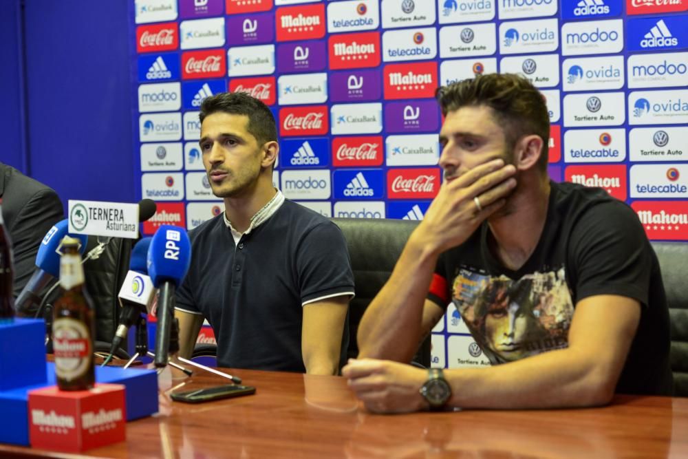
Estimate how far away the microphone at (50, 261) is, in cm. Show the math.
Edges: (78, 234), (16, 314)
Real size across the view ≈ 22.0 cm
Size in pixels = √((78 - 16)² + (314 - 234)²) = 101 px
Focal length ≈ 910 px
Distance from the camera = focal length × real size / size in pixels = 910 × 22.0 / 101 = 198.2 cm
